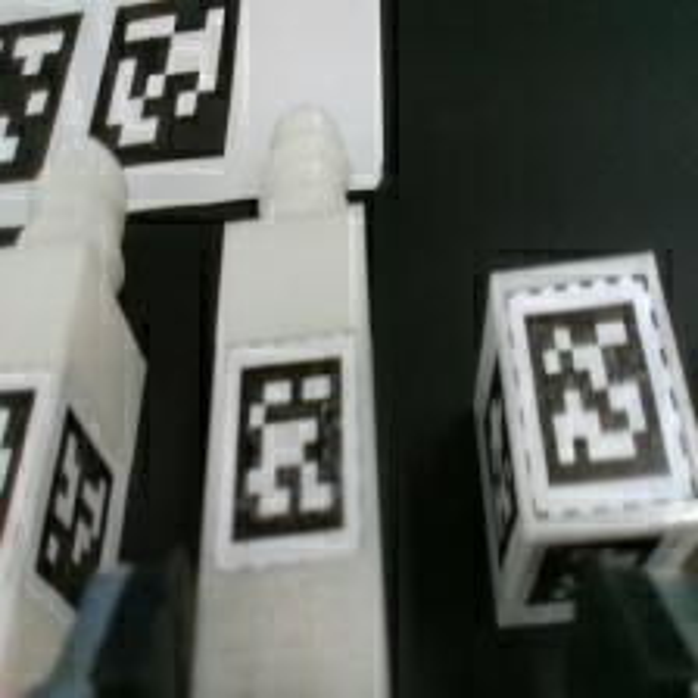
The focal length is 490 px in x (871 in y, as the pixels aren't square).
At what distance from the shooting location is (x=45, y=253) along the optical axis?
4.26 inches

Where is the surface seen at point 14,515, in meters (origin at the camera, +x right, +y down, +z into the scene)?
(-0.061, 0.018, 0.089)

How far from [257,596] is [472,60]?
121 mm

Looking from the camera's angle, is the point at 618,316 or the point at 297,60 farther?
the point at 297,60

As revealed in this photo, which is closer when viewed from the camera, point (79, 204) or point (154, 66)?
point (79, 204)

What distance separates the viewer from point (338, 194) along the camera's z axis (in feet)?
0.384

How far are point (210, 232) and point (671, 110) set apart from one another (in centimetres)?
13.7

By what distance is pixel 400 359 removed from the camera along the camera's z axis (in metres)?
0.127

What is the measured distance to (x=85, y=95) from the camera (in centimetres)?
17.0

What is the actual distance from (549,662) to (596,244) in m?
0.065

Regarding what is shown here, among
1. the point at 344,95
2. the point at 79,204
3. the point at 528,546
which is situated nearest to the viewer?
the point at 528,546

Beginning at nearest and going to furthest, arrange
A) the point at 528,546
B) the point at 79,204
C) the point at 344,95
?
the point at 528,546 < the point at 79,204 < the point at 344,95

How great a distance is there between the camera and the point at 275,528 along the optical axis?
0.085 metres

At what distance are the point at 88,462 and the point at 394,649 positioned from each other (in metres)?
0.069

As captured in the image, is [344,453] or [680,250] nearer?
[344,453]

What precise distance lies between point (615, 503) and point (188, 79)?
0.147 m

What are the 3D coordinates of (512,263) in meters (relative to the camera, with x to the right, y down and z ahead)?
(0.043, -0.012, 0.133)

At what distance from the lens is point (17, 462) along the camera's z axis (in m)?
0.092

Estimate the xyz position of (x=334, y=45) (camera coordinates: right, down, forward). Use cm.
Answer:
(-0.6, -5.7, 16.7)

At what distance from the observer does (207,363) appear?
13.2 centimetres

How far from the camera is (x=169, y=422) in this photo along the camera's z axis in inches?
5.00

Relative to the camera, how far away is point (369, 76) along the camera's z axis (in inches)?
6.34
